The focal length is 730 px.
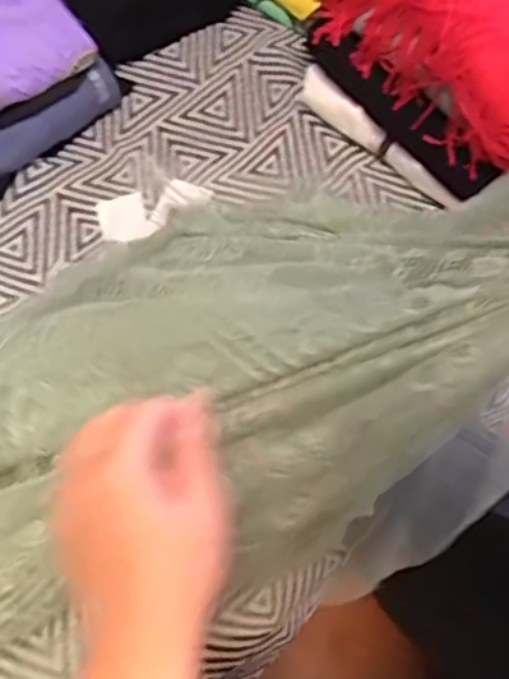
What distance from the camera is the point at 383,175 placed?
80.1 cm

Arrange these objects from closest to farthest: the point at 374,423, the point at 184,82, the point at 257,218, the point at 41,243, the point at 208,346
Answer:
the point at 374,423
the point at 208,346
the point at 257,218
the point at 41,243
the point at 184,82

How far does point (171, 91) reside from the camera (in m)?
0.879

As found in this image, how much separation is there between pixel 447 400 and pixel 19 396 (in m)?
0.320

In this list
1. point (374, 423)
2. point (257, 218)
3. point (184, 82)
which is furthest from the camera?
point (184, 82)

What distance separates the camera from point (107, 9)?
0.941 m

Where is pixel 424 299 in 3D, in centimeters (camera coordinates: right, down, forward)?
(11.5, -2.7, 48.5)

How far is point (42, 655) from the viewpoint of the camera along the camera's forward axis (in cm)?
58.3

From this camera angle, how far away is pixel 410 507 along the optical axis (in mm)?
543

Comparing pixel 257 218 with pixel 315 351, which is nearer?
pixel 315 351

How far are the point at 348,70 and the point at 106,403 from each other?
45.1cm

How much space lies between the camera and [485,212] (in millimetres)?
513

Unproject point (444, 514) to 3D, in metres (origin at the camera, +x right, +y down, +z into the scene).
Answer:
(0.132, 0.122, 0.504)

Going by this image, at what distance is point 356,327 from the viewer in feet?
1.616

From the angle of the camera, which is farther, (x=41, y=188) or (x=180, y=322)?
(x=41, y=188)

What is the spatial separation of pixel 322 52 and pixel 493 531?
20.63 inches

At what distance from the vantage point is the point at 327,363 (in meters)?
0.511

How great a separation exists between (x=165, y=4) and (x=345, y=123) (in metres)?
0.322

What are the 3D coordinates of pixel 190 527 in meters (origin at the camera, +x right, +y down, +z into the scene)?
(-0.031, 0.093, 0.366)

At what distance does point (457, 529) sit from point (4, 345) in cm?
37.9

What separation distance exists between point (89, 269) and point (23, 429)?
176 millimetres

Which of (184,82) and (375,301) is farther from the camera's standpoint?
(184,82)

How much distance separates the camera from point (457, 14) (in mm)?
650
